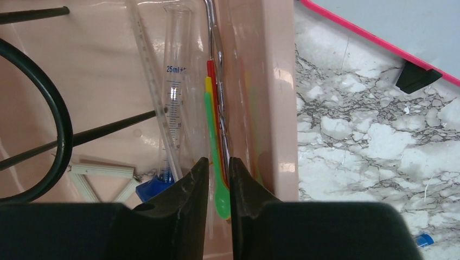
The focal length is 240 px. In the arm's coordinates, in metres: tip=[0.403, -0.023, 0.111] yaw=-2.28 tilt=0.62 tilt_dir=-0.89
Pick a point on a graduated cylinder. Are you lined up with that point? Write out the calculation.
Graduated cylinder: pixel (177, 81)
Where the gripper would land if lowered straight down: (215, 141)
Error right in the picture: about -0.031 m
Error up in the picture: about 0.046 m
Picture right, in the arm's axes = (cos(yaw), sin(yaw)) = (cos(-2.28), sin(-2.28)) = (-0.651, -0.759)
Picture up, in the arm's axes = (-sin(yaw), cos(yaw)) = (0.759, -0.651)
Move = error right * picture right + error up * picture up = -0.031 * (-0.651, -0.759) + 0.046 * (0.759, -0.651) = (0.055, -0.006) m
Goal = tip + move = (0.403, -0.023) + (0.055, -0.006) = (0.458, -0.029) m
Length of the move = sqrt(0.055^2 + (-0.006)^2) = 0.055 m
Lined up (within 0.02 m)? 0.055 >= 0.02, so no
